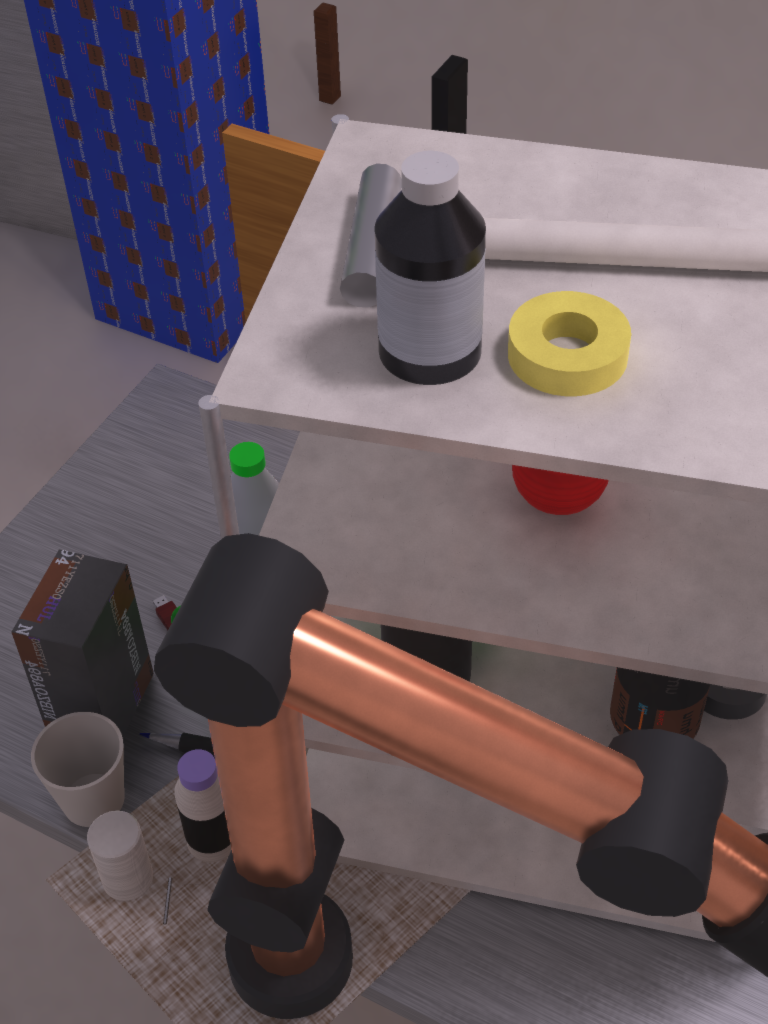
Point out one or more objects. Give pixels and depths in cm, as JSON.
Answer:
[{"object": "cylinder", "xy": [120, 855], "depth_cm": 112.5}, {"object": "cup", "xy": [81, 762], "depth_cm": 124.5}]

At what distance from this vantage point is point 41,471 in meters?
2.587

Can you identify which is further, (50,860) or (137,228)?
(137,228)

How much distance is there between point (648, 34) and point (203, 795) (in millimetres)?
2863

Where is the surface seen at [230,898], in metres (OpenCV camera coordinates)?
(-0.105, 0.264, 0.993)

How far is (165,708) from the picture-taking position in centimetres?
130.6

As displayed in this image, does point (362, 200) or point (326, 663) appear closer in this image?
point (326, 663)

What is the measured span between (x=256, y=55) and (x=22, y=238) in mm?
790

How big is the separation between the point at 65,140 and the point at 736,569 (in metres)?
1.901

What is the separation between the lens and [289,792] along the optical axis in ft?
2.990

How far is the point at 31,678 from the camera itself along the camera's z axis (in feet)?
3.989

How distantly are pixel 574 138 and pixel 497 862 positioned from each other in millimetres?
2361

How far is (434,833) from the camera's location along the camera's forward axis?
1.200m

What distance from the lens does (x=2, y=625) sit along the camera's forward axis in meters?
1.373

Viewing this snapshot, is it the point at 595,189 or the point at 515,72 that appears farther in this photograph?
the point at 515,72

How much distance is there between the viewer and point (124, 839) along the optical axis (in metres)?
1.133

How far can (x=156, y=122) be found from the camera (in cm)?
239.7

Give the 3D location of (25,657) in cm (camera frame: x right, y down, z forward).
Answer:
(-29.5, 12.0, 119.3)
